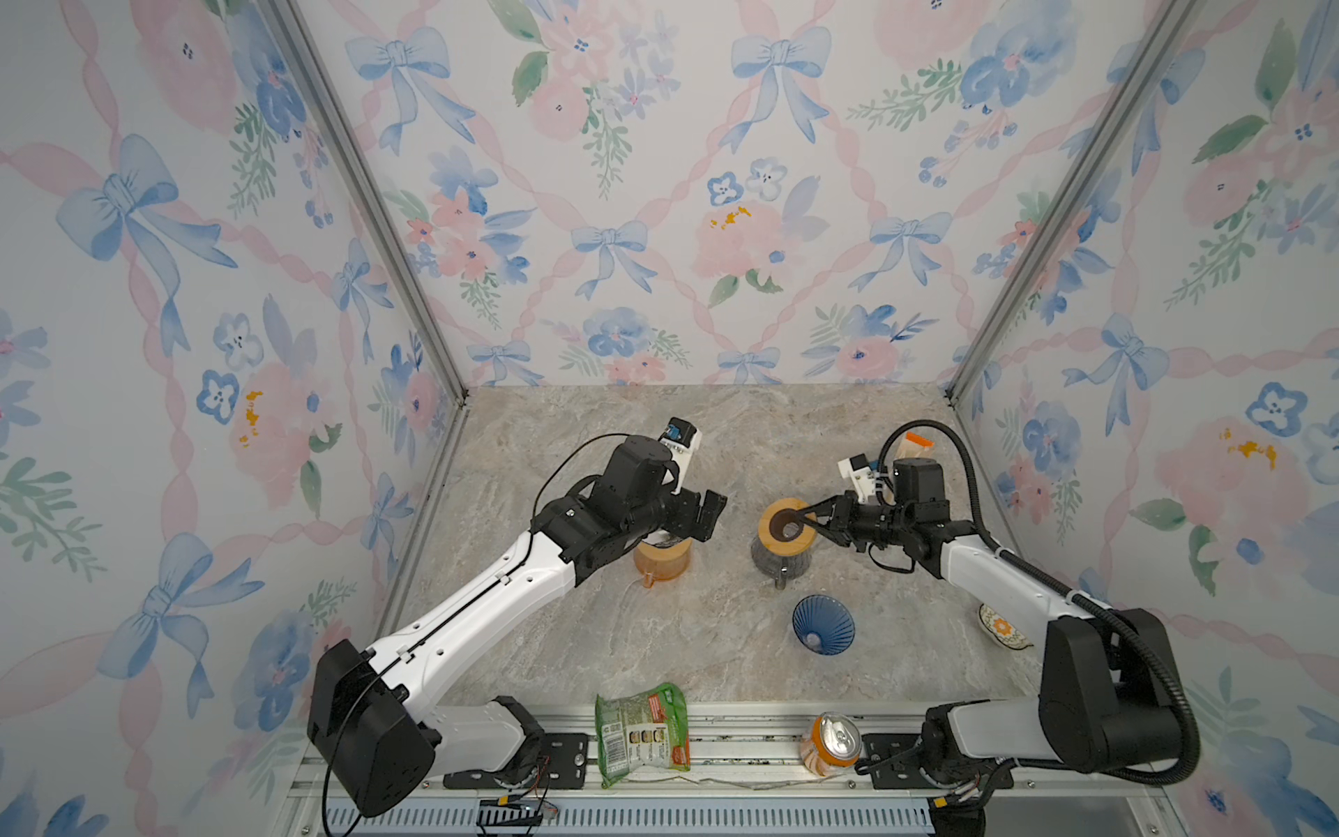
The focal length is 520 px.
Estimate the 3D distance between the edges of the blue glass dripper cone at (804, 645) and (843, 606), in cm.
9.9
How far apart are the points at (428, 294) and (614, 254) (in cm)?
39.2
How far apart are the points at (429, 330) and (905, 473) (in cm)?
95.6
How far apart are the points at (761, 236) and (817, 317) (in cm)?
23.4
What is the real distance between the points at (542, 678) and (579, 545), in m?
0.431
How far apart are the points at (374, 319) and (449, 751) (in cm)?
74.3
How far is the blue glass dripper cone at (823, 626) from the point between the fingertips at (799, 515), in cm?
18.2
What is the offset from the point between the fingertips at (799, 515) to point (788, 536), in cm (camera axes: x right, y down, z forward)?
-2.0, 3.2, -0.7
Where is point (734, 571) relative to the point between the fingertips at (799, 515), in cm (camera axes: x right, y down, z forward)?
-9.8, 11.3, 8.5
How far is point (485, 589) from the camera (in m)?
0.470
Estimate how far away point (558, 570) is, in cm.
49.7
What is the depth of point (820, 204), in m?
0.934
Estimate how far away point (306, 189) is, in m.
0.769
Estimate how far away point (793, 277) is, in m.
1.045
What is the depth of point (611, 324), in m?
1.128
